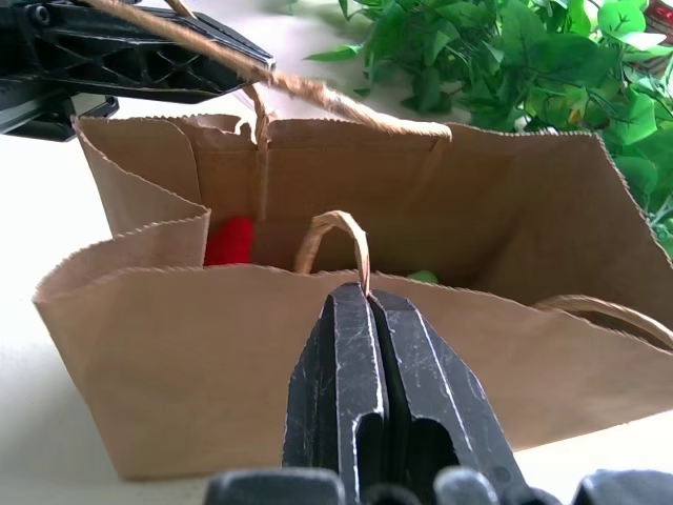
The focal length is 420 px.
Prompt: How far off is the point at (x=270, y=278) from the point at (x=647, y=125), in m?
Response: Approx. 0.415 meters

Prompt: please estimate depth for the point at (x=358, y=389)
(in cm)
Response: Approx. 6.0 centimeters

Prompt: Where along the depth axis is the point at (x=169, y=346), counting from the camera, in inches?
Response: Approx. 4.7 inches

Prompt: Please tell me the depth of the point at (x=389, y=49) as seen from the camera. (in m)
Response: Approx. 0.476 meters

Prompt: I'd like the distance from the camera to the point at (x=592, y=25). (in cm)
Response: Approx. 41.0 centimeters

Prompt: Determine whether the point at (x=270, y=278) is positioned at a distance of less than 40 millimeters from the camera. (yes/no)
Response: No

